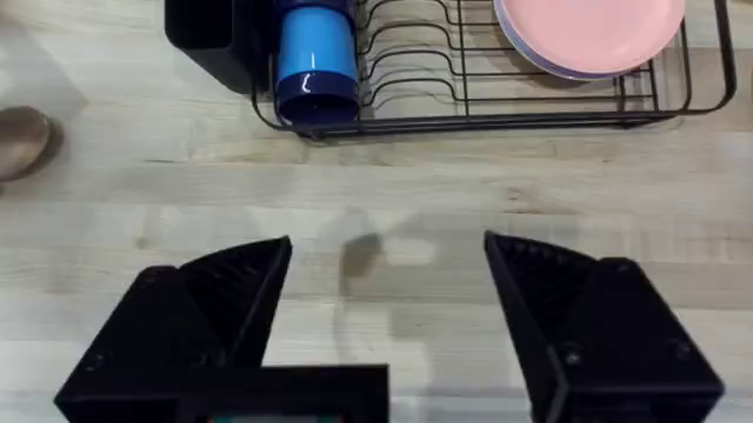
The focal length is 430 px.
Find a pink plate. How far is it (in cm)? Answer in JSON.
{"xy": [594, 35], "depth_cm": 40.3}
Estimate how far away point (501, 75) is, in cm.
44.3
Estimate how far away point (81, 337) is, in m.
0.421
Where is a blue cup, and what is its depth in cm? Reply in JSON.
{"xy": [318, 71], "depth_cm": 35.1}
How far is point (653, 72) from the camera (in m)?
0.442
